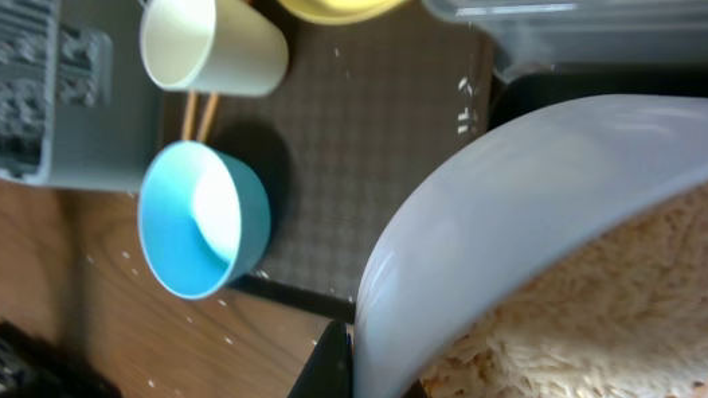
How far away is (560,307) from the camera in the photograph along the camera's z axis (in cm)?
12.7

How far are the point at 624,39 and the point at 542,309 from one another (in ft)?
0.40

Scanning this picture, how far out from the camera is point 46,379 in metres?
0.51

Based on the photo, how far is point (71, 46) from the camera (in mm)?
351

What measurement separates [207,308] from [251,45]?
9.12 inches

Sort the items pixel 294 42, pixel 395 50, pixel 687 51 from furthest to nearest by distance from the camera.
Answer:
pixel 294 42
pixel 395 50
pixel 687 51

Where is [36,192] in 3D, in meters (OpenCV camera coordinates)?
(-0.413, -0.008, 0.563)

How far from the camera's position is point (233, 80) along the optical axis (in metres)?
0.31

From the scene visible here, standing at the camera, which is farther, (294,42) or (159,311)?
(159,311)

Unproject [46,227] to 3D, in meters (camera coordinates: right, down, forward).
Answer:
(-0.392, 0.037, 0.551)

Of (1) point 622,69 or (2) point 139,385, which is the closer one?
(1) point 622,69

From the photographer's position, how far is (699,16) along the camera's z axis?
14.7 cm

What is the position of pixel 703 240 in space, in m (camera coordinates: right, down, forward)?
(0.095, 0.011, 0.118)

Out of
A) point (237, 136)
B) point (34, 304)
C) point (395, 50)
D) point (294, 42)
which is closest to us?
point (395, 50)

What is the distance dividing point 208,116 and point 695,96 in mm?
342

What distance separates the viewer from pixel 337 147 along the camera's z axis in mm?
317

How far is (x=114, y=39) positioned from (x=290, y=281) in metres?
0.26

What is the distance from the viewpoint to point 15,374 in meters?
0.54

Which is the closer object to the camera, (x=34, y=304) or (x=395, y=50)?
(x=395, y=50)

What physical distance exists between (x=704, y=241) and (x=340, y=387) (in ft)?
0.37

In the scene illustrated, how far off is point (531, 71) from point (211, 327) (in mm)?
327

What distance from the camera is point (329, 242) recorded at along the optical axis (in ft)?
1.05

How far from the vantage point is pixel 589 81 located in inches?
8.44
